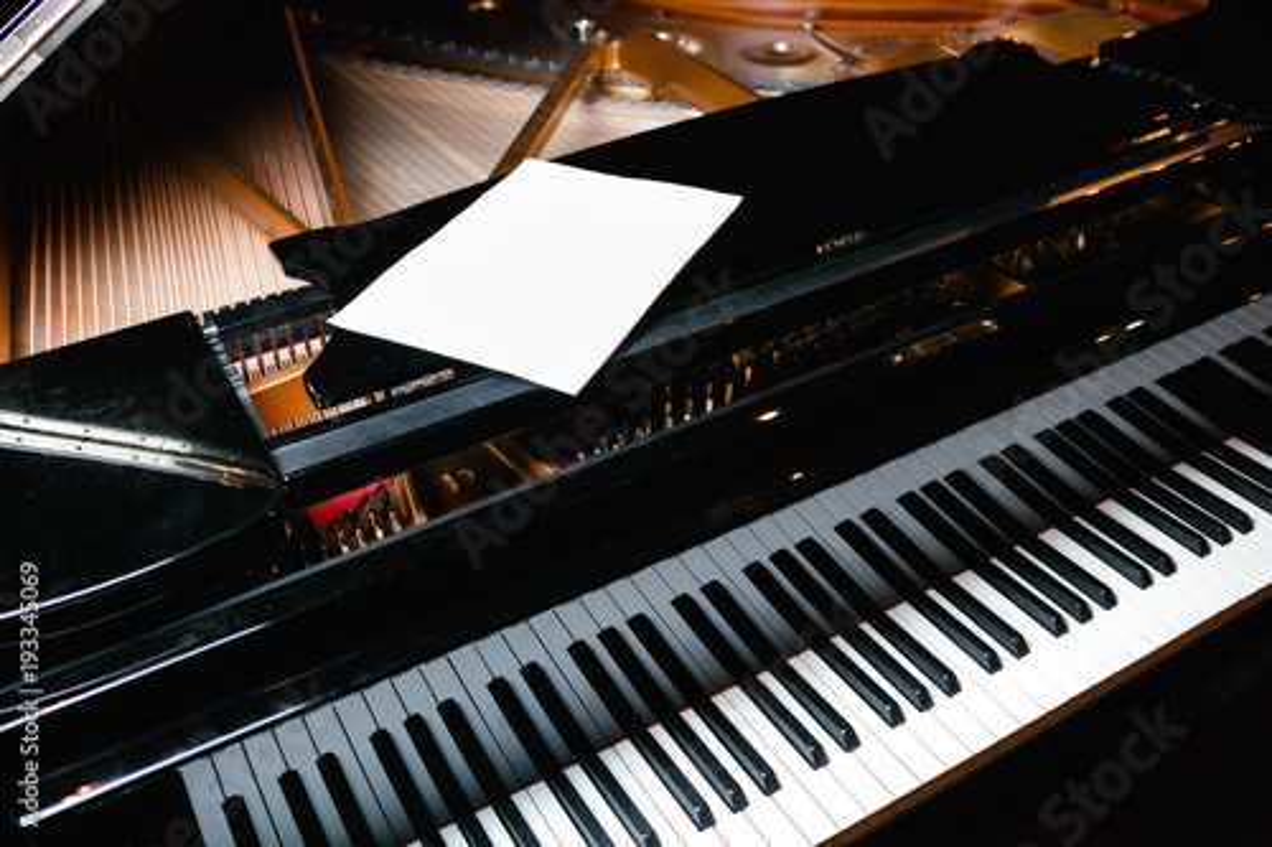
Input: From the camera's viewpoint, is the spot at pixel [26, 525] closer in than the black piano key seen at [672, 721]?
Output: Yes.
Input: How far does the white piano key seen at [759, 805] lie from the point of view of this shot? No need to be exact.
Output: From the lens, the white piano key seen at [759, 805] is about 0.59m away.
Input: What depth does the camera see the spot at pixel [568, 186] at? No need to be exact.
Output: The spot at pixel [568, 186] is at a depth of 0.68m.
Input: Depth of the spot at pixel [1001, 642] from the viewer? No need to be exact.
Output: From where the picture was taken, the spot at pixel [1001, 642] is about 0.64m away.
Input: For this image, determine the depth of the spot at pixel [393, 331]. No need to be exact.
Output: The camera is separated from the spot at pixel [393, 331] by 0.59m.
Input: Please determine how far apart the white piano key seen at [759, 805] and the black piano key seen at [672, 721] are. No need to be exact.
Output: Going straight from the white piano key seen at [759, 805] to the black piano key seen at [672, 721] covers 0.05m.
